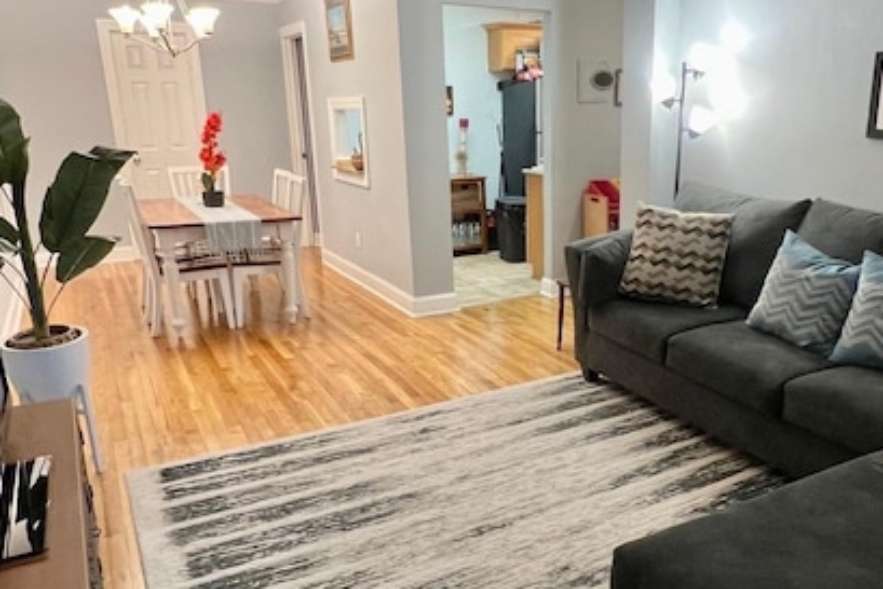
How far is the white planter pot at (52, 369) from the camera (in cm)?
287.3
